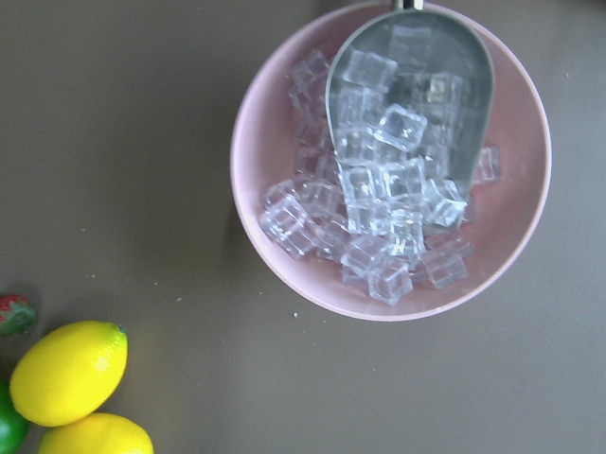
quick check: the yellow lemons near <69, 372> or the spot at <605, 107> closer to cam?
The yellow lemons near <69, 372>, I think.
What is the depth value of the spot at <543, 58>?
37.2 centimetres from the camera.
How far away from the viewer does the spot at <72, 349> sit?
It's roughly 31.6 centimetres from the lens.
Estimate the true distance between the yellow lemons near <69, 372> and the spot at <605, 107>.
I get 48.0 centimetres.
